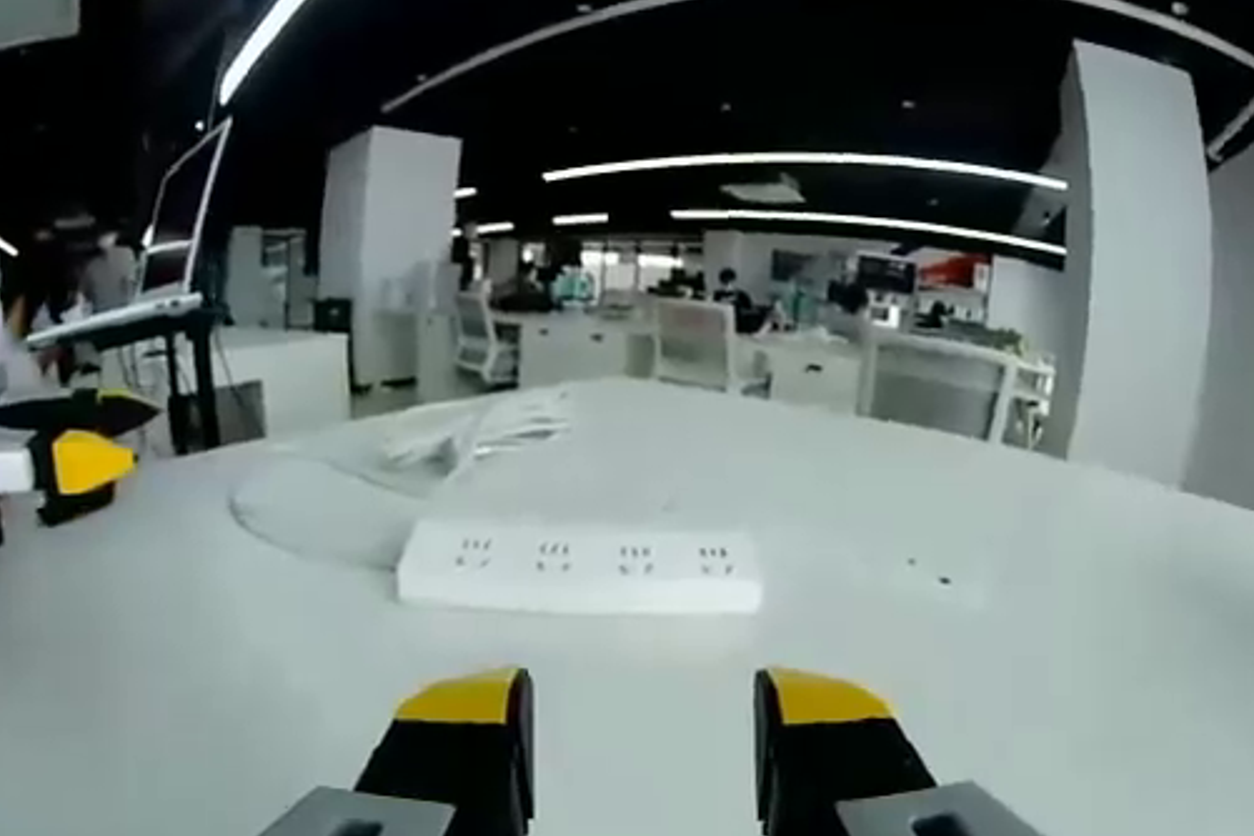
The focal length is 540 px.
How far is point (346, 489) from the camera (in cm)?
42.6
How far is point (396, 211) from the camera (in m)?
3.86
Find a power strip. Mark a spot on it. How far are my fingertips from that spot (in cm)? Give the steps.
Where the fingertips would meet: pixel (691, 667), depth ~ 12.8 cm
Power strip: pixel (579, 566), depth ~ 28.1 cm
Forward = object depth - fingertip depth = 28.1 - 12.8 = 15.3 cm
Right of the fingertips ~ -4.8 cm
Down from the fingertips ~ 0.8 cm
Distance = sqrt(forward**2 + right**2 + down**2) = sqrt(15.3**2 + (-4.8)**2 + 0.8**2) = 16.1 cm
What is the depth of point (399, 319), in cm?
403.0
